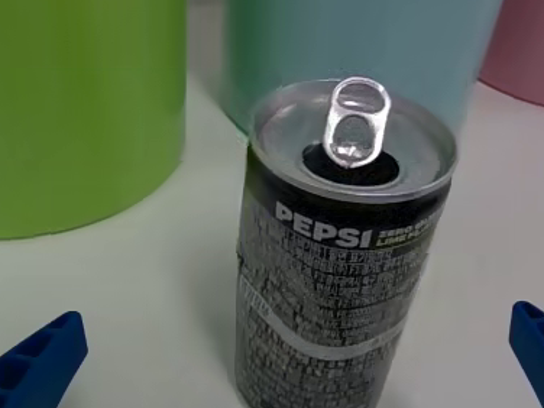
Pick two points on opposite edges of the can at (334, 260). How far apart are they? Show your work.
True size ≈ 5.0 cm
Edges: (239, 229), (417, 287)
Size in pixels = √((417 - 239)² + (287 - 229)²) = 187 px
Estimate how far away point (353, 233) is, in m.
0.127
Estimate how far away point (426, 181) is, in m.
0.133
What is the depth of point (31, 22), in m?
0.192
